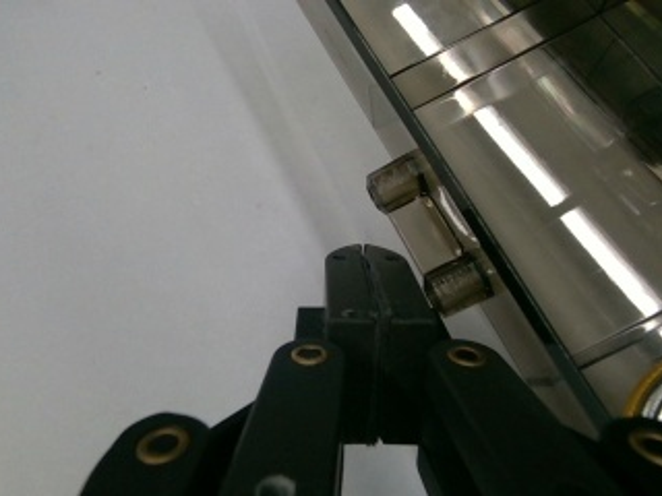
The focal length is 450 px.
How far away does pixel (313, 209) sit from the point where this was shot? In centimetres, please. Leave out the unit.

14.7

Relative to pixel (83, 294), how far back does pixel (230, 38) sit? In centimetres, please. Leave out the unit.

3.0

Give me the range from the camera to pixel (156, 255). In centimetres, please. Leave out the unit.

14.7

